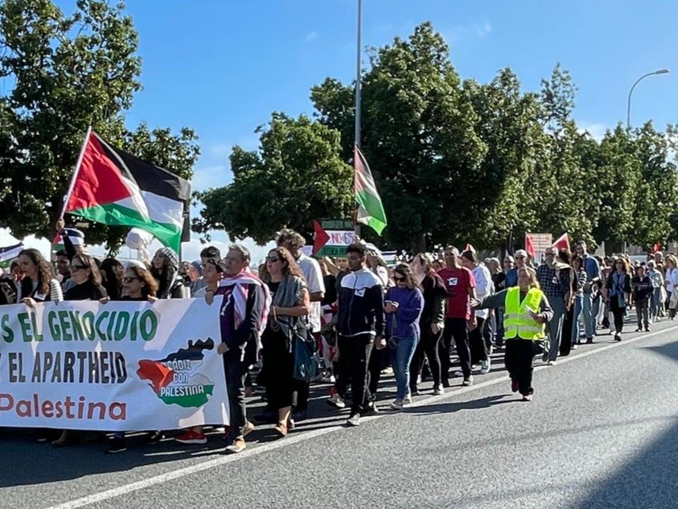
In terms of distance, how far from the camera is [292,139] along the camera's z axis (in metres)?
29.4

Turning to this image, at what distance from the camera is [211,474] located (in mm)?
6545

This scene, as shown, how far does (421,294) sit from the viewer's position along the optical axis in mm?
9353

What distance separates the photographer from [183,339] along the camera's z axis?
761 cm

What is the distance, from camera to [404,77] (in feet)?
98.5

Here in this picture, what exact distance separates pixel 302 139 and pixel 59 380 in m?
21.9

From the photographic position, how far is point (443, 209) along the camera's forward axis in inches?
1190

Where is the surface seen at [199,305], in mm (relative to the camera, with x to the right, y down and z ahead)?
(-1248, 457, 7608)

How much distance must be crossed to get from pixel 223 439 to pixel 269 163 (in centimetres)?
2260

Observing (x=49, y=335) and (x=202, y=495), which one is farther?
(x=49, y=335)

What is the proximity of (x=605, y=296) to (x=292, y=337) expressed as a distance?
12050 mm

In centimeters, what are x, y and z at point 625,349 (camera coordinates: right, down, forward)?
(516, 171, 1503)

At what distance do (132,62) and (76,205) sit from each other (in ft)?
54.5

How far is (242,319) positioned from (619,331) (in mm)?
11938

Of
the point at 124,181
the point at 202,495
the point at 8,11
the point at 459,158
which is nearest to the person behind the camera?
the point at 202,495

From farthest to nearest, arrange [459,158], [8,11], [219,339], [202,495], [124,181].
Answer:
[459,158]
[8,11]
[124,181]
[219,339]
[202,495]

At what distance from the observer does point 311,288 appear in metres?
9.10

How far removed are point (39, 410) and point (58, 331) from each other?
2.42 feet

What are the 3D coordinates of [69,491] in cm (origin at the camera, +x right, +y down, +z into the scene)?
(-193, 170, 615)

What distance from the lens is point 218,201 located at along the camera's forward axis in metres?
31.3

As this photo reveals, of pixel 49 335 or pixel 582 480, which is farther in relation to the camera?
pixel 49 335

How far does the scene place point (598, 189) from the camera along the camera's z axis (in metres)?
43.2
